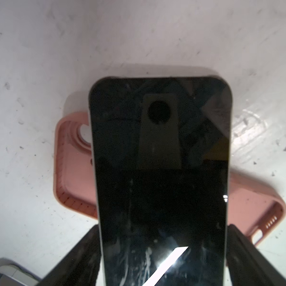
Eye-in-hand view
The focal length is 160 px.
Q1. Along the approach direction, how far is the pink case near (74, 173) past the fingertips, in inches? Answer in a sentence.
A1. Looking down the gripper's axis, the fingertips are behind the pink case near (74, 173) by 1.4 in.

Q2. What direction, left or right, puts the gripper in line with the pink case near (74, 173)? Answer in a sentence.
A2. The side of the gripper that the pink case near (74, 173) is on is the left.

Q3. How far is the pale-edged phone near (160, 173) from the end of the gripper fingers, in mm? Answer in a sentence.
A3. From the fingertips, the distance to the pale-edged phone near (160, 173) comes to 37 mm.

